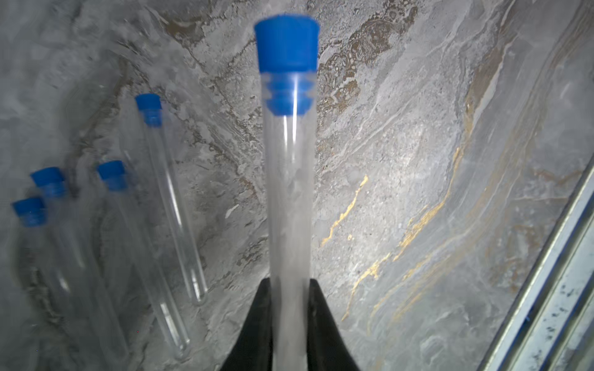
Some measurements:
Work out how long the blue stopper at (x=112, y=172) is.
~0.022 meters.

